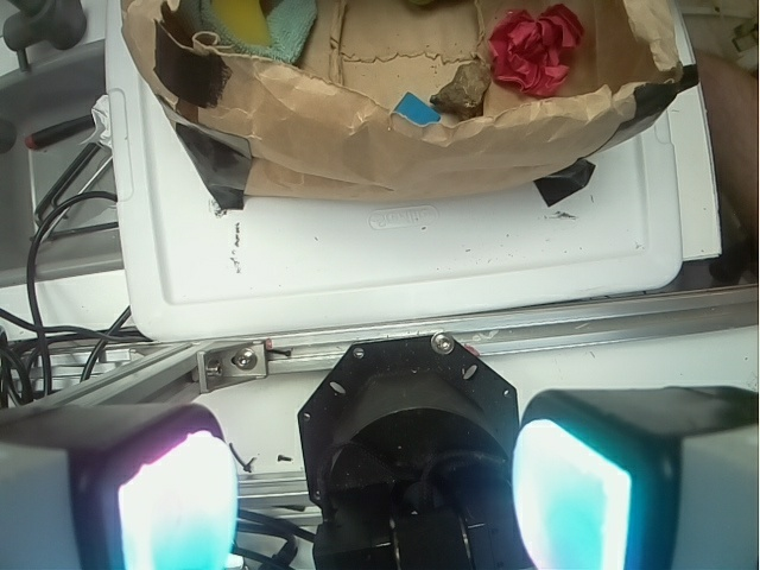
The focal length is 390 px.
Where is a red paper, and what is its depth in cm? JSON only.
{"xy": [536, 48], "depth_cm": 25.2}
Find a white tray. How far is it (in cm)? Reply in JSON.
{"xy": [416, 255], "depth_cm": 29.1}
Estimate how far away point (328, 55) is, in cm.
28.6
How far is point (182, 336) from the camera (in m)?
0.29
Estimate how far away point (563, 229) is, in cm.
29.0
